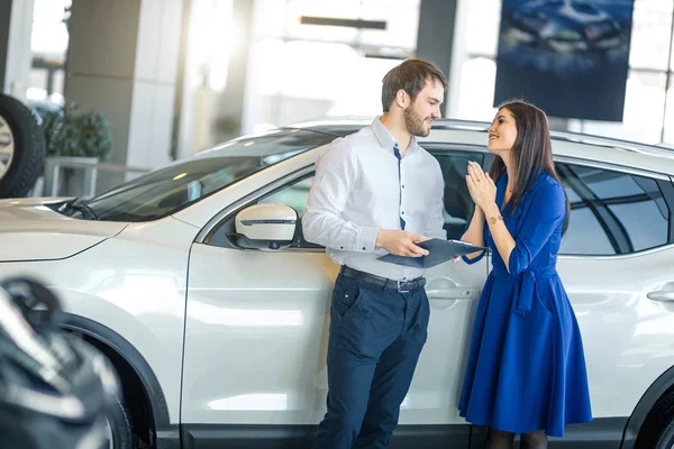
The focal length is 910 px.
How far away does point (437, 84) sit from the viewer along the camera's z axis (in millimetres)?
3125

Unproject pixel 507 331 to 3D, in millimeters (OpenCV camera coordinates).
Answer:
(599, 378, 3215)

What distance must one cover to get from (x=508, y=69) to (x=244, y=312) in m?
12.8

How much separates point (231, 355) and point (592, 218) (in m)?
1.50

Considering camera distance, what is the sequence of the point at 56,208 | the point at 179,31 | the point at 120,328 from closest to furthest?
the point at 120,328 → the point at 56,208 → the point at 179,31

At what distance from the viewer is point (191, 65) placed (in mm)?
15078

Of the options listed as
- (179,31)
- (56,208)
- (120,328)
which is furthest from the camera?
(179,31)

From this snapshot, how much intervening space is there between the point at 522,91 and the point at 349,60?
17.6 feet

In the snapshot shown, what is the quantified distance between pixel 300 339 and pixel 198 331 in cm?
36

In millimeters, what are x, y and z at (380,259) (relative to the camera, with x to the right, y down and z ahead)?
(144, 118, 3037)

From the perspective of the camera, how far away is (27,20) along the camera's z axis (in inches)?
406

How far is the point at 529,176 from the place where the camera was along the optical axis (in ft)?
10.5

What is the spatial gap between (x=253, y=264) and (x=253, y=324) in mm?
213

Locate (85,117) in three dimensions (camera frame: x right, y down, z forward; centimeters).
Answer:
(-265, -113, 964)

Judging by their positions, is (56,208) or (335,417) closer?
(335,417)

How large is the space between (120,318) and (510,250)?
1.33 m

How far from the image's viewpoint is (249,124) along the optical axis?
1973 centimetres

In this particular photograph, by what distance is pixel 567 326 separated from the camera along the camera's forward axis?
3.22 meters

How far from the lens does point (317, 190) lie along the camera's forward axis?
303cm

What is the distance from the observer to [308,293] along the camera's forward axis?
321cm

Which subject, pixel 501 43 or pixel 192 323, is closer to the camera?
pixel 192 323

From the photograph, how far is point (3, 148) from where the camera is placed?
6.48 meters

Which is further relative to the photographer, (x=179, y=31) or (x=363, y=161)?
(x=179, y=31)
